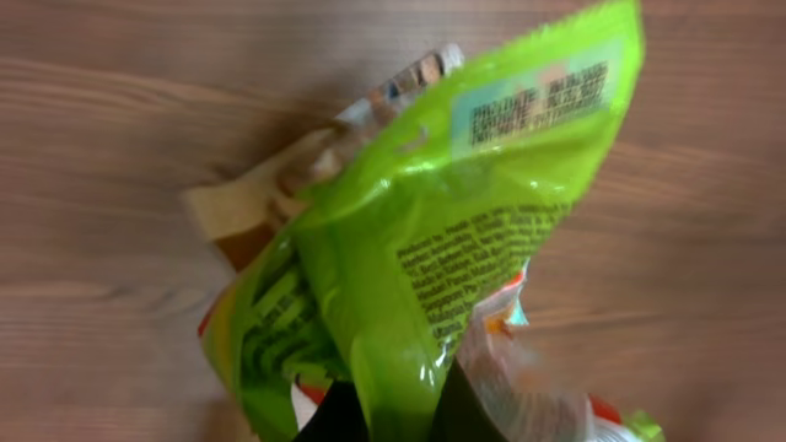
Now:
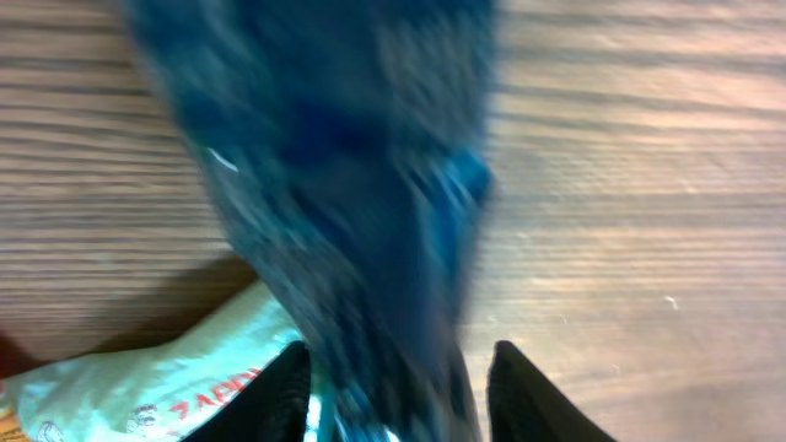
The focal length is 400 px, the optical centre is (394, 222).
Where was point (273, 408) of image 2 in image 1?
on the gripper
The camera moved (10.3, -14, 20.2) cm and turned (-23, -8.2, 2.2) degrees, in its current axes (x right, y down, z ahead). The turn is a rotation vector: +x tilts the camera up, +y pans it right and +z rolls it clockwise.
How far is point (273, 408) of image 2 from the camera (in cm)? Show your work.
Match in image 1: it moves with the camera, so can't triangulate
Depth ≈ 6.9 cm
